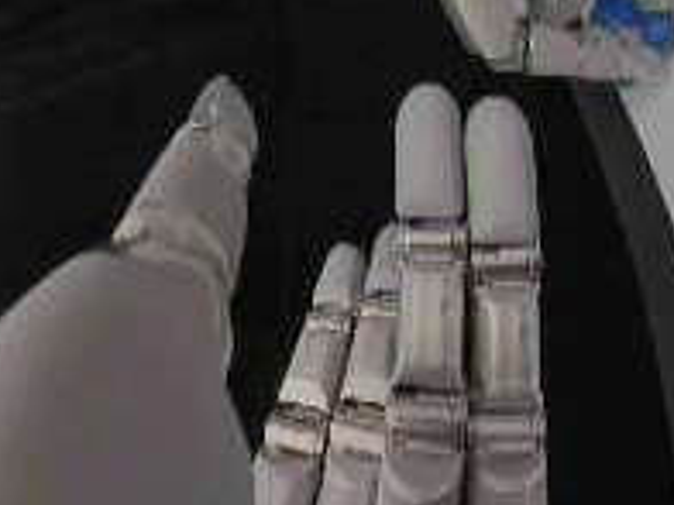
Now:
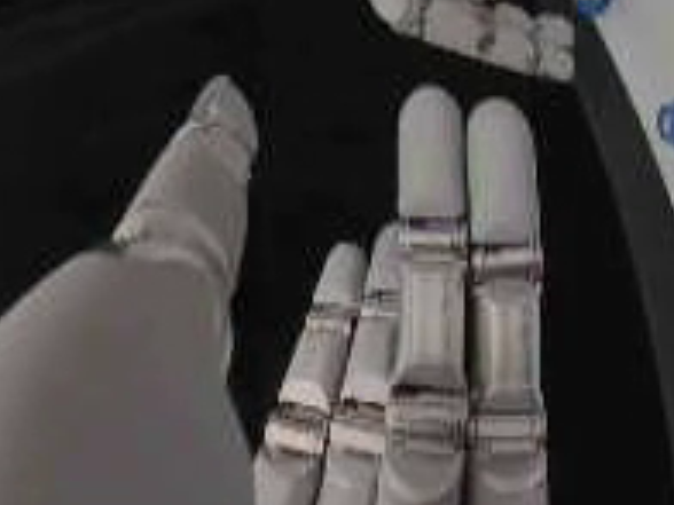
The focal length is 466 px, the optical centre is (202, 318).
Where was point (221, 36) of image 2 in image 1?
[236, 75]
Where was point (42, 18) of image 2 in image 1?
[57, 50]
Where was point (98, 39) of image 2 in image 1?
[112, 73]
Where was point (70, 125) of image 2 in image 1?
[84, 159]
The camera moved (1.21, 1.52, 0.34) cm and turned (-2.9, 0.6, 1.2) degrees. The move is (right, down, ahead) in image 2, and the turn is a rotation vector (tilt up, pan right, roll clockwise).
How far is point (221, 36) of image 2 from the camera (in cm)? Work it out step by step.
In image 1: (236, 75)
Lens distortion: too large to triangulate
Depth by eye: about 101.4 cm
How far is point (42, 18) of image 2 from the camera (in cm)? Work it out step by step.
In image 1: (57, 50)
Lens distortion: too large to triangulate
Depth by eye: about 137.3 cm
